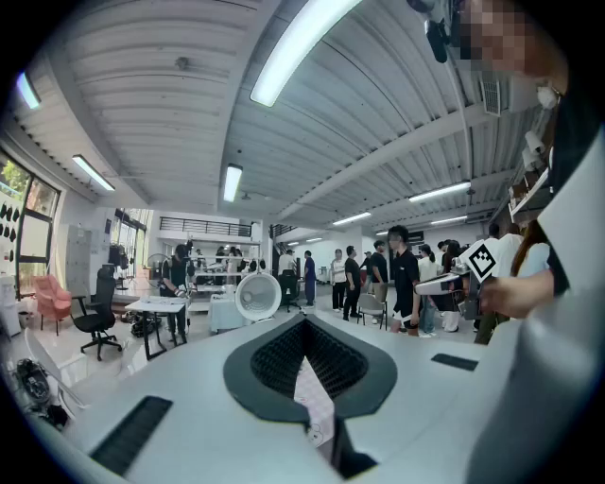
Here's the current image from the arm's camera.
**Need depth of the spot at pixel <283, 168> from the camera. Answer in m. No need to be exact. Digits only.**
2.31

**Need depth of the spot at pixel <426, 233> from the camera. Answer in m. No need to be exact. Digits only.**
3.99

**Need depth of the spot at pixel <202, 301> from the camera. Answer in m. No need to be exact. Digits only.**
3.26

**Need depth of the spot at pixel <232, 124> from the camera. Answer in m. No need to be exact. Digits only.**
1.32

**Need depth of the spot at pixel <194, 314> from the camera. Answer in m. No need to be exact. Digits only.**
2.65

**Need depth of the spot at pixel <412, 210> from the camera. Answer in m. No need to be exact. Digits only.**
3.63

